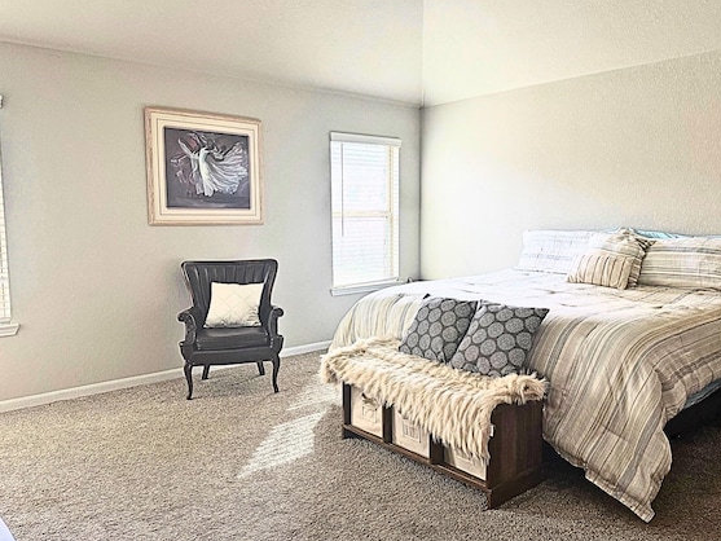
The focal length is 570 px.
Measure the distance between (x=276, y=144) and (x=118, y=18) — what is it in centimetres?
163

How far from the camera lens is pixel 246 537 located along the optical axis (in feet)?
7.52

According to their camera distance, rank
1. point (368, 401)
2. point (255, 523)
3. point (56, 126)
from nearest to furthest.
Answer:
point (255, 523) → point (368, 401) → point (56, 126)

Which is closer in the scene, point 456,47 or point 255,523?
point 255,523

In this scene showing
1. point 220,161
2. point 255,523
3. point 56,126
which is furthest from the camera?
point 220,161

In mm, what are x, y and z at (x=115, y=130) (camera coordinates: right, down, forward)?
(-1772, -1018, 4118)

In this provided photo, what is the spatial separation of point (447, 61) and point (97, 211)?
125 inches

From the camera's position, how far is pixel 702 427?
3.34 m

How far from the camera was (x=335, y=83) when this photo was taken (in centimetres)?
513

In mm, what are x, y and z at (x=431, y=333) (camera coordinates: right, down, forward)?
(380, 334, 3033)

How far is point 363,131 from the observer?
18.2 ft

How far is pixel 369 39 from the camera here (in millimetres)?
4565

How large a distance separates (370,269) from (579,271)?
2.31m

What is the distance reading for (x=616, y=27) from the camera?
13.1ft

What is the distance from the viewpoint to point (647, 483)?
92.8 inches

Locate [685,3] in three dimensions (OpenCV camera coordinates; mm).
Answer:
(2060, -1695, 3583)

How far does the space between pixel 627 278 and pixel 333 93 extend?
304 cm

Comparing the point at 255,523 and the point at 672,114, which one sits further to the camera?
the point at 672,114

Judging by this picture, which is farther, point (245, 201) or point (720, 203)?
point (245, 201)

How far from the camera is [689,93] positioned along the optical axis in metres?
4.09

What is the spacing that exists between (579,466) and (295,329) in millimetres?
3090

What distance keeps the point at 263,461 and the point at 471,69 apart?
3783 mm

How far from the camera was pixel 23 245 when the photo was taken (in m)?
3.80
